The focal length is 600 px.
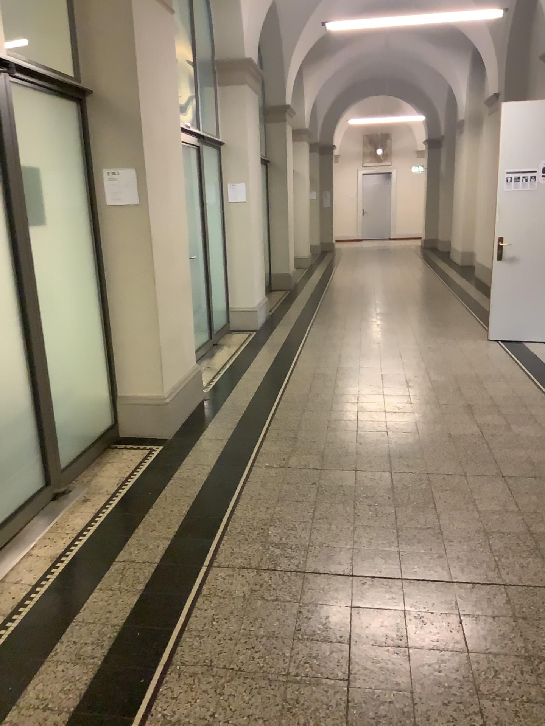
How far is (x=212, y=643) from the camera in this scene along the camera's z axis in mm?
2133

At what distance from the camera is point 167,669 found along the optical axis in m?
2.03

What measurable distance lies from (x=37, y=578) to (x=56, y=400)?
1044mm

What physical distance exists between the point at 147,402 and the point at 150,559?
1.51m

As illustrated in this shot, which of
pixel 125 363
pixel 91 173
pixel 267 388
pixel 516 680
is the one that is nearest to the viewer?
pixel 516 680

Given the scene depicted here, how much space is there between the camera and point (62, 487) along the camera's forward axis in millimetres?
3277

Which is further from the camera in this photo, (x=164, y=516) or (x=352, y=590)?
(x=164, y=516)

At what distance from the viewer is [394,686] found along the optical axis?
6.30ft

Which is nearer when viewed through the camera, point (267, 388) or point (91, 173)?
point (91, 173)

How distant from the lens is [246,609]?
7.57 ft

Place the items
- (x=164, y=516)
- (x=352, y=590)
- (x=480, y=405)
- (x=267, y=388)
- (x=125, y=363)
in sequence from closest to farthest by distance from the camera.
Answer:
1. (x=352, y=590)
2. (x=164, y=516)
3. (x=125, y=363)
4. (x=480, y=405)
5. (x=267, y=388)

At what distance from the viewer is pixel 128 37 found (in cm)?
354

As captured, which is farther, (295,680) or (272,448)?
(272,448)

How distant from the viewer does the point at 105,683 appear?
197 cm

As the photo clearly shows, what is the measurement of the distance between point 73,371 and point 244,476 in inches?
46.3

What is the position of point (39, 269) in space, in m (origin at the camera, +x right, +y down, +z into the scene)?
(-1.19, -0.44, 3.09)

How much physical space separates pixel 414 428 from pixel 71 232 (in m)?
2.49

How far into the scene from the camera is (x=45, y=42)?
3.61 metres

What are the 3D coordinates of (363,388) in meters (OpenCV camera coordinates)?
(0.74, 0.27, 4.86)

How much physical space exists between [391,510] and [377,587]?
2.09 ft

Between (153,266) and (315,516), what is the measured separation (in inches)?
73.9

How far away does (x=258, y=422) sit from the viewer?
13.9 feet

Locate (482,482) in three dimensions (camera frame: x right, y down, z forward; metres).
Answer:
(1.14, 0.69, 3.26)
